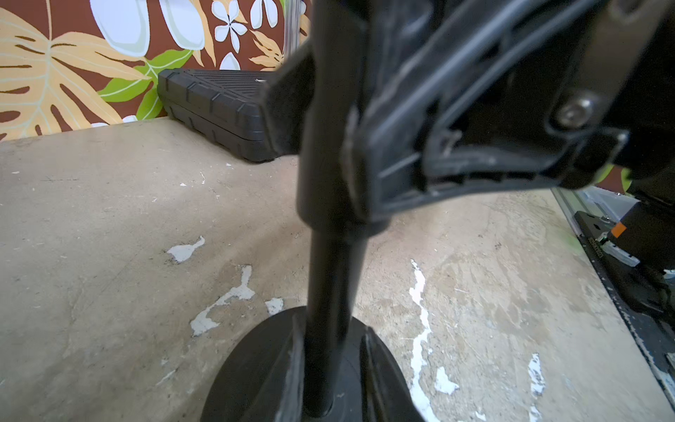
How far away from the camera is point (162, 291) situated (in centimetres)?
17.7

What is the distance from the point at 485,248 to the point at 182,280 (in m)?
0.317

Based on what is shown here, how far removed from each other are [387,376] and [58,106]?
1.848 feet

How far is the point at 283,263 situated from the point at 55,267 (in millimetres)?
169

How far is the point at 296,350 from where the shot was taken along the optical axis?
0.263 feet

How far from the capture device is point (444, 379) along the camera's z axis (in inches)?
6.30

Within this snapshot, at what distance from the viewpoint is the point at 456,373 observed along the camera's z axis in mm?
165

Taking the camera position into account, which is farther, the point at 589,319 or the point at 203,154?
the point at 203,154

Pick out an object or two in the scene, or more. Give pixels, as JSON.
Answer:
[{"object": "upright pole", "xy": [330, 285]}]

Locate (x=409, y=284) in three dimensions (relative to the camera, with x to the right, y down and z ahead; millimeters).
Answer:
(69, 67, 221)

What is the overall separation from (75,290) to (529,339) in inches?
13.73

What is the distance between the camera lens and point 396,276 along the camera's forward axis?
0.226 m

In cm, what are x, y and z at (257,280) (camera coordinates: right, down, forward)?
(-6.5, 5.7, 19.8)

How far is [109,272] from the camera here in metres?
0.182

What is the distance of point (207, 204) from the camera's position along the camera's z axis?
26.5 cm

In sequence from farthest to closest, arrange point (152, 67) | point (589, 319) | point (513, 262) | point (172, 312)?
point (152, 67) > point (513, 262) > point (589, 319) > point (172, 312)

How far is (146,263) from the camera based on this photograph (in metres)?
0.194

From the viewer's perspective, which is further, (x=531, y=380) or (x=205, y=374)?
(x=531, y=380)
